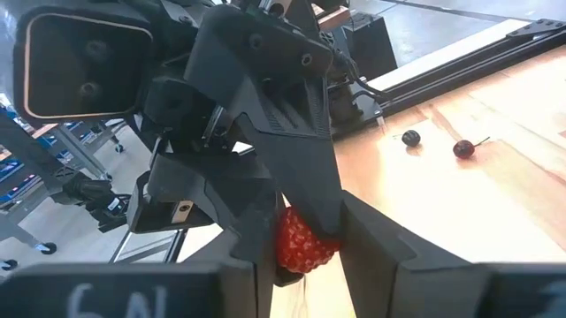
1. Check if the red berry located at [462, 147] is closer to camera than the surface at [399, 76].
yes
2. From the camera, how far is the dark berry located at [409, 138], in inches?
The depth is 17.0 in.
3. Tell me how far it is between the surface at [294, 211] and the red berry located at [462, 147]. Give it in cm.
About 35.6 cm, straight-line.
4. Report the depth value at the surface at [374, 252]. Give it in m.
0.066 m.
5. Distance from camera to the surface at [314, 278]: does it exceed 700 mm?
no
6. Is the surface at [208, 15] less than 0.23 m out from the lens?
yes
